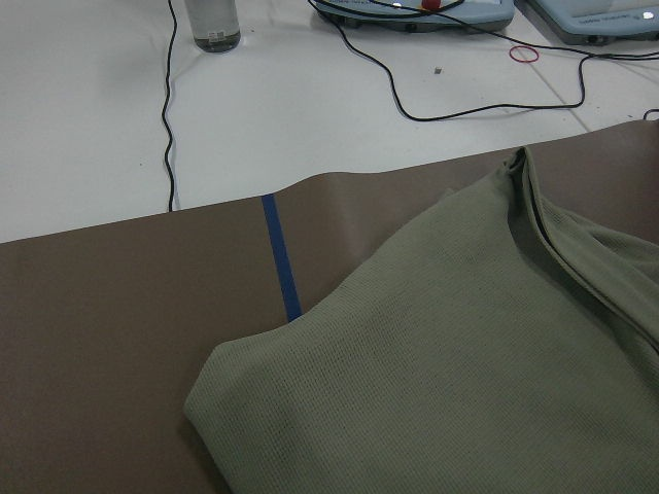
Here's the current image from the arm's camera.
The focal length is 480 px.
point x=166, y=435 further than 10 cm from cam
Write 1 for yes and 0 for no.
1

point x=452, y=474 further than 60 cm from cam
Write 1 for yes and 0 for no.
0

point x=239, y=291 further than 18 cm from cam
Write 1 for yes and 0 for no.
1

point x=247, y=116 further than 80 cm from cam
Write 1 for yes and 0 for no.
0

